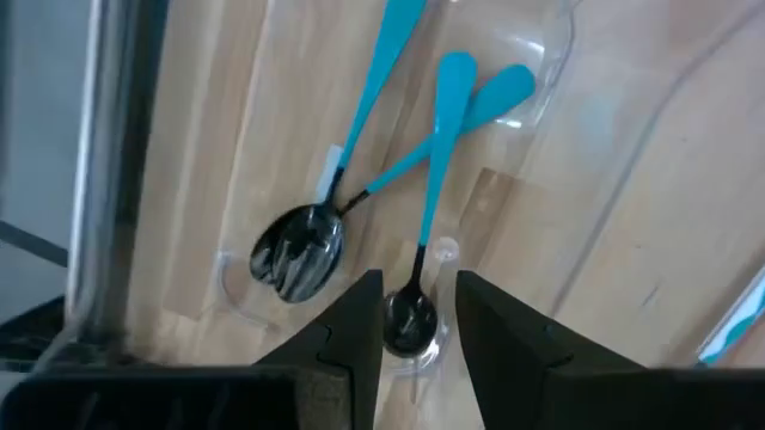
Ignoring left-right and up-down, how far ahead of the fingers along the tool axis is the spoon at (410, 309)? About 8.7 cm.
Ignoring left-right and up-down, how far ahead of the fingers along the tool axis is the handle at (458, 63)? About 9.9 cm.
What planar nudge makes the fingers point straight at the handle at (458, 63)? Right by 2.4 cm and up by 6.2 cm.
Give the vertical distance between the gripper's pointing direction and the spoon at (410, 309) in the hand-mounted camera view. Down by 6.5 cm.
